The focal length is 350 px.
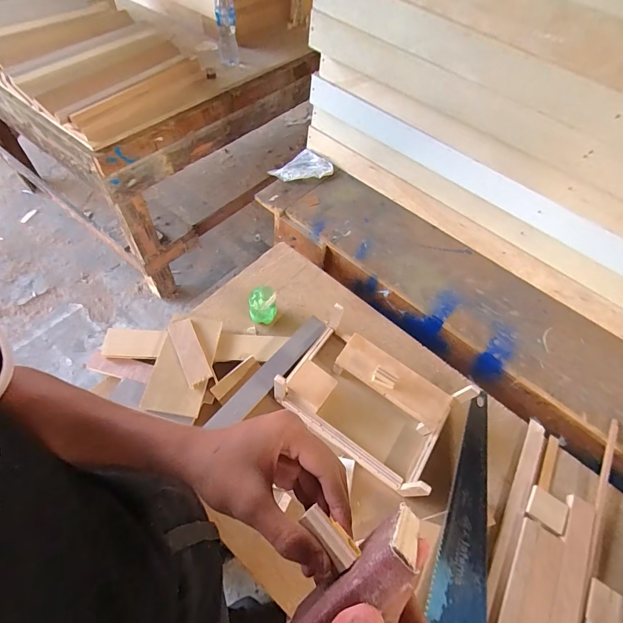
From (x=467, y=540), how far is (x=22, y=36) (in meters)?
1.84

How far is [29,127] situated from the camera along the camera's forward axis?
114.8 centimetres

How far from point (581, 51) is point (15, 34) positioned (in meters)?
1.58

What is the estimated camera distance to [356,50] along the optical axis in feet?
2.46

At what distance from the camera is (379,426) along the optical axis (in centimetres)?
66.7

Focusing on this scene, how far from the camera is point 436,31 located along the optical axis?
2.060 feet

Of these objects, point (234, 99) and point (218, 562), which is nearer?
point (218, 562)

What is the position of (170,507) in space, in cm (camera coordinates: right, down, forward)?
(-16.8, 23.3, 41.9)

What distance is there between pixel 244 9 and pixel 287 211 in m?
0.94

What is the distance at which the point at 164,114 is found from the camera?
1.08 meters

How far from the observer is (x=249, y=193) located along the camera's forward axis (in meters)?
1.67

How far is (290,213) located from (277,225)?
0.06 meters

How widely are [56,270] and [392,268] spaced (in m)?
1.62

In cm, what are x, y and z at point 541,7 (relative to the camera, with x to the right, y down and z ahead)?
(35.1, -46.3, 53.9)

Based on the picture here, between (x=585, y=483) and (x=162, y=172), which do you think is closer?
(x=585, y=483)

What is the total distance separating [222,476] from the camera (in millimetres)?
240

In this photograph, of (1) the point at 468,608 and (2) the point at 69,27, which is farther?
(2) the point at 69,27

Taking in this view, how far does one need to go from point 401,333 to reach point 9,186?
2.15 metres

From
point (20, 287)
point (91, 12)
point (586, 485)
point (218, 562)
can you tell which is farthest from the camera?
point (20, 287)

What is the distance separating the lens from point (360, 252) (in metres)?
0.87

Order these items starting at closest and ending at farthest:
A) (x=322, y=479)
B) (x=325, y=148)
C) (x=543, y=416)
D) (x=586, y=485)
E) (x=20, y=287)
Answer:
(x=322, y=479)
(x=586, y=485)
(x=543, y=416)
(x=325, y=148)
(x=20, y=287)

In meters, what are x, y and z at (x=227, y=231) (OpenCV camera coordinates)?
(-0.442, -0.418, 1.855)

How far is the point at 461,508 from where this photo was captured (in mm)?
593
